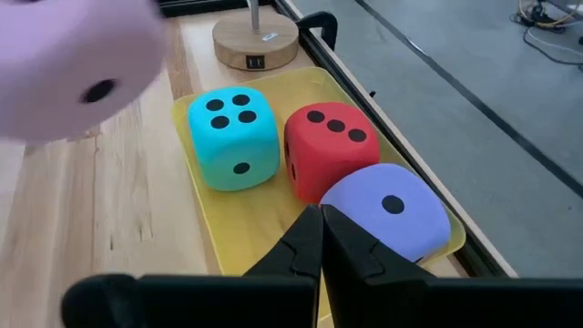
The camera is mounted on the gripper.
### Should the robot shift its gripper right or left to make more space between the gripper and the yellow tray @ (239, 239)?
Right.

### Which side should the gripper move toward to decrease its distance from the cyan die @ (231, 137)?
Left.

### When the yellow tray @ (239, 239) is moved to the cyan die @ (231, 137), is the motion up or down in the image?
Up.

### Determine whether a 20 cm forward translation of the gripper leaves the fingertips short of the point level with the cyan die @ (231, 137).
No.

